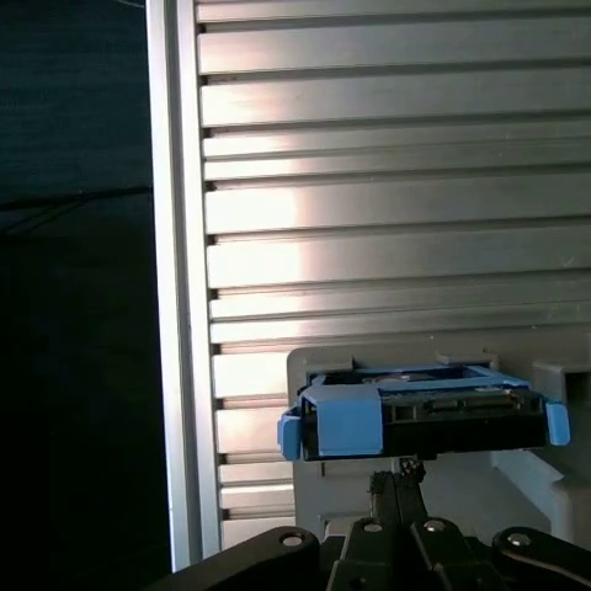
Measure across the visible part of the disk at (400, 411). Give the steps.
True span: about 11.2 cm
Edge pixels: (280, 417), (565, 405)
Span in pixels = sqrt((565 - 280)^2 + (417 - 405)^2) = 285 px
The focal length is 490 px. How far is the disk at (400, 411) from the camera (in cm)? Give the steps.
Depth = focal length * true span / span in pixels = 490 * 11.2 / 285 = 19.3 cm
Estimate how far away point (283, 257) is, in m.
0.354
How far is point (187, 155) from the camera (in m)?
0.354
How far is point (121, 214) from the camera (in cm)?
113.5
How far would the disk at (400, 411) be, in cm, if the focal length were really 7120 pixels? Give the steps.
Depth = focal length * true span / span in pixels = 7120 * 11.2 / 285 = 279.8 cm
